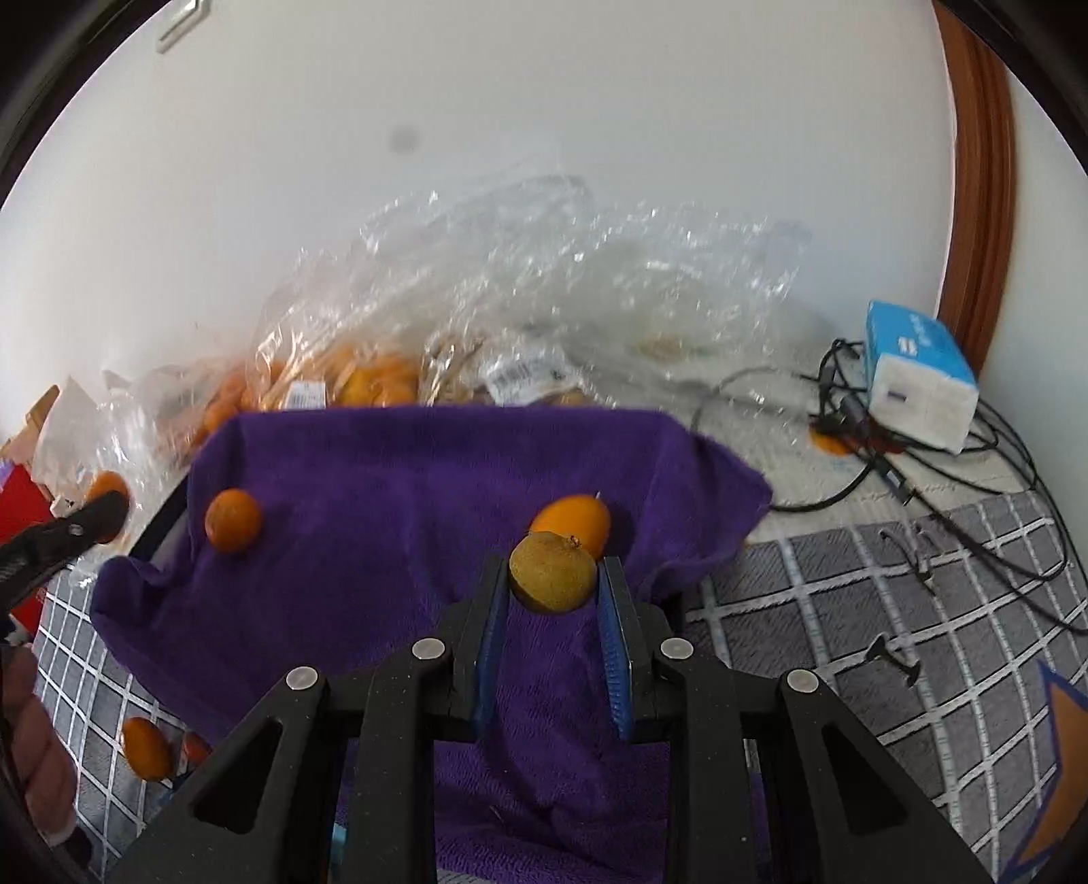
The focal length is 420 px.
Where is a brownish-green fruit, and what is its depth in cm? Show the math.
Pixel: (553, 572)
Edges: (510, 572), (596, 572)
Span in the image = 596 - 510 = 86 px
Real span ≈ 2.3 cm
Depth = focal length · real span / span in the image = 420 · 2.3 / 86 = 11.2 cm
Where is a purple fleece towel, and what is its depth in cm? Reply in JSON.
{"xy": [387, 511], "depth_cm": 21.7}
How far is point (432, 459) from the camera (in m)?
0.237
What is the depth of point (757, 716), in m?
0.062
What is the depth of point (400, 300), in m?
0.294
